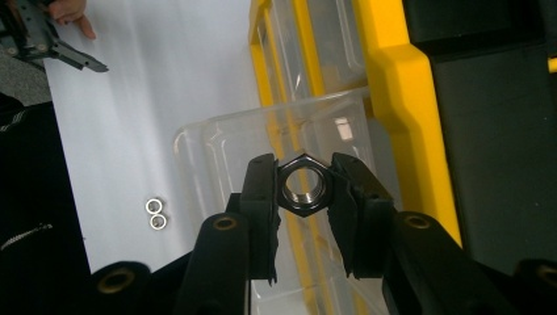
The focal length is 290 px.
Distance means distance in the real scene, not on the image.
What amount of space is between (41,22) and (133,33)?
13.5cm

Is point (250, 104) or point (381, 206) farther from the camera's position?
point (250, 104)

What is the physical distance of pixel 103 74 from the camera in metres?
0.37

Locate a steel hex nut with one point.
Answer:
(305, 188)

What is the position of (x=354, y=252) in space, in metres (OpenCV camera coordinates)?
(0.021, 0.027, 0.079)

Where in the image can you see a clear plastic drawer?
[217, 141]

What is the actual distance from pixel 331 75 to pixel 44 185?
45.9 cm

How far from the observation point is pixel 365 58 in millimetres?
111

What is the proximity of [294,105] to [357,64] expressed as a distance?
0.03 m

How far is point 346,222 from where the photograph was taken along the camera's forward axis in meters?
0.09

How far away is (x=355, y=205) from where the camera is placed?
3.15 inches

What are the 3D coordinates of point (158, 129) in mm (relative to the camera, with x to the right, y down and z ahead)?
(-162, -38, 386)

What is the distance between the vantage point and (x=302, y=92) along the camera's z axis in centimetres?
22.4

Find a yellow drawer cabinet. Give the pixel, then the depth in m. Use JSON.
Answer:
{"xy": [401, 99], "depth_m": 0.100}

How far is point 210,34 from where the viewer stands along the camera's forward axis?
1.300 feet

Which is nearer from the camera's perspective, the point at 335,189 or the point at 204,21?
the point at 335,189

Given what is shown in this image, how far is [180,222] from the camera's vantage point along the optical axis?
391mm

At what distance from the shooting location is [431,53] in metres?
0.10

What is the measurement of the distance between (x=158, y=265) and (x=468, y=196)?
389 mm
